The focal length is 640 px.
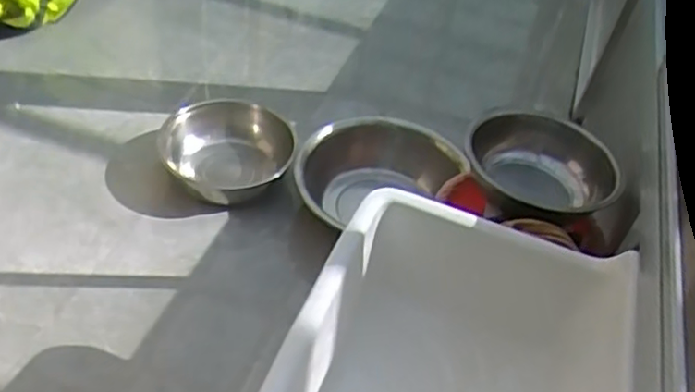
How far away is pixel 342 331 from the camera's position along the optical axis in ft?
3.349

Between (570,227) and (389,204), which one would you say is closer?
(389,204)

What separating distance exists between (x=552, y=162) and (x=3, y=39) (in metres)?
1.495

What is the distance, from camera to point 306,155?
164.6 cm

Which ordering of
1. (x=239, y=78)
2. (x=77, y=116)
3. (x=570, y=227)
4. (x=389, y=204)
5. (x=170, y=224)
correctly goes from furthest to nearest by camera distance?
(x=239, y=78) → (x=77, y=116) → (x=170, y=224) → (x=570, y=227) → (x=389, y=204)

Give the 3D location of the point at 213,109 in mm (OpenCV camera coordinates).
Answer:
(-345, -222, 1653)

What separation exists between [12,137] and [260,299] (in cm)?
74.5

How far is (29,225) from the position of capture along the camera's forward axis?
143.0cm

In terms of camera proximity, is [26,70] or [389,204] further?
[26,70]

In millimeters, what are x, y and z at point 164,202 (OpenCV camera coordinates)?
(-429, 16, 1516)

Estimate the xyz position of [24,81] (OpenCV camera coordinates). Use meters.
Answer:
(-0.910, -0.322, 1.816)

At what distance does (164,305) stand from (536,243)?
2.514 ft

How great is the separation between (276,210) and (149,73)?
0.589 m

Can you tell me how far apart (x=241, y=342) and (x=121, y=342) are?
0.233m

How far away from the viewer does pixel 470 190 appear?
1.306 metres

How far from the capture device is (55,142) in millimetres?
1616

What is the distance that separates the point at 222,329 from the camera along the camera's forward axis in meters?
1.332

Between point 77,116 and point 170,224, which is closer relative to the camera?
point 170,224

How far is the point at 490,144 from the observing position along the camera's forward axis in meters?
1.321

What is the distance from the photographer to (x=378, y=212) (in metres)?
0.976

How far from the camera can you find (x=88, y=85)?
1.839 m

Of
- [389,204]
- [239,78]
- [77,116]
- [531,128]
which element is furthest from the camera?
[239,78]

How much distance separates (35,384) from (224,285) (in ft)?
1.372
